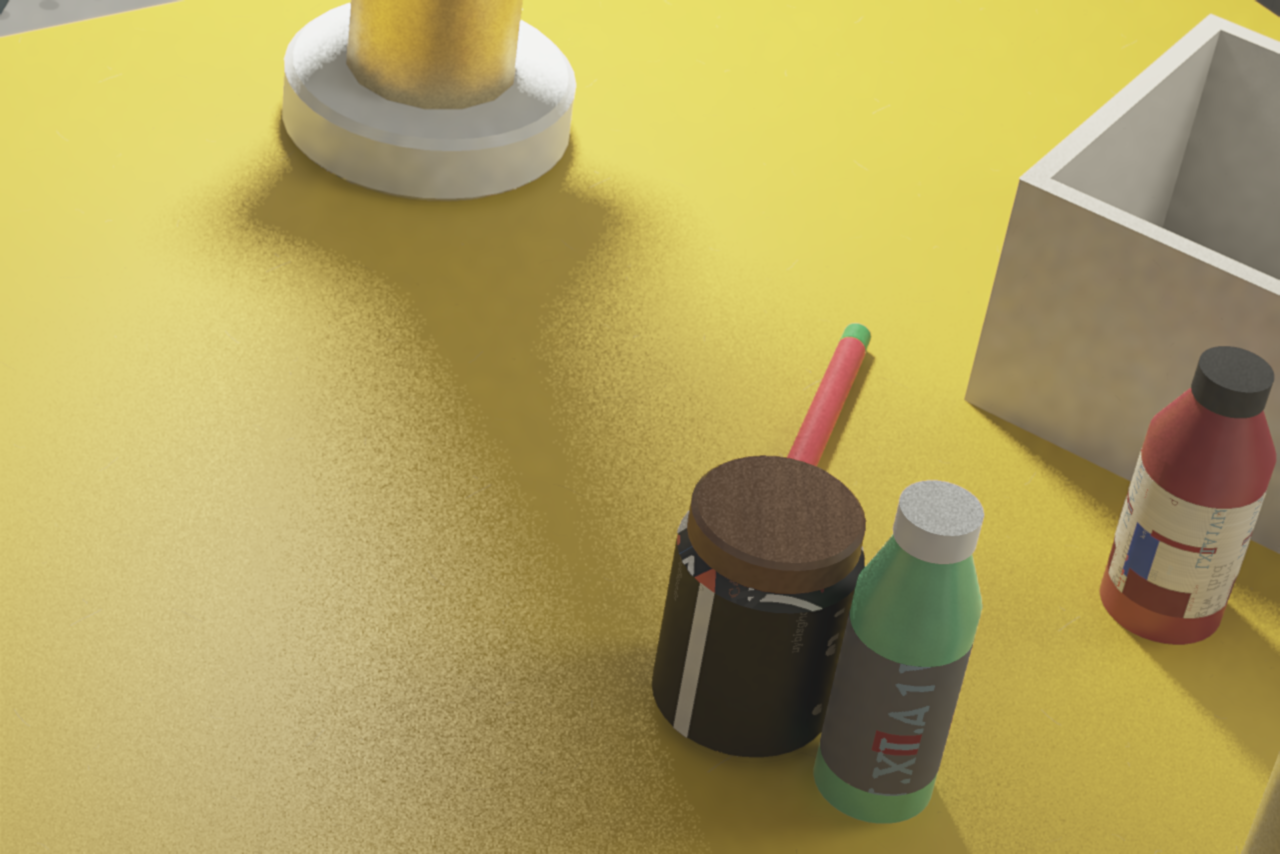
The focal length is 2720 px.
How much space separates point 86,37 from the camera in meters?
1.383

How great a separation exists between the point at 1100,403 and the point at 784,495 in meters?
0.242

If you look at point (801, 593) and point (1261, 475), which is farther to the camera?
point (1261, 475)

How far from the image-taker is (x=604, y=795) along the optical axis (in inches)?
39.74

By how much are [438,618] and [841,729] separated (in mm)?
174

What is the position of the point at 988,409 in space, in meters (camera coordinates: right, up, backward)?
(0.157, 0.008, -1.227)

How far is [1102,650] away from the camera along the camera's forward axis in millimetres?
1109

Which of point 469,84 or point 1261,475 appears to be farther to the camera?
point 469,84

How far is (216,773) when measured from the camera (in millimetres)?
994

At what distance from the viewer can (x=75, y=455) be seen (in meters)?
1.124

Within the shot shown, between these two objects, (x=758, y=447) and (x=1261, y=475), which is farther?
(x=758, y=447)

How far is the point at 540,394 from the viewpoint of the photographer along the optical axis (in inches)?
47.11

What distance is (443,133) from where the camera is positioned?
1.289 m

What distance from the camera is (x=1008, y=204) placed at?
1.368m

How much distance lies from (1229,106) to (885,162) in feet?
0.585

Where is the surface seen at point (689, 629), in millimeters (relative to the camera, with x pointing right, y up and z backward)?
(18, -75, -1004)

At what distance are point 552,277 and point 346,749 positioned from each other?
0.326 meters

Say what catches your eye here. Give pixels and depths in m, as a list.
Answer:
- jar [758, 605]: 0.981 m
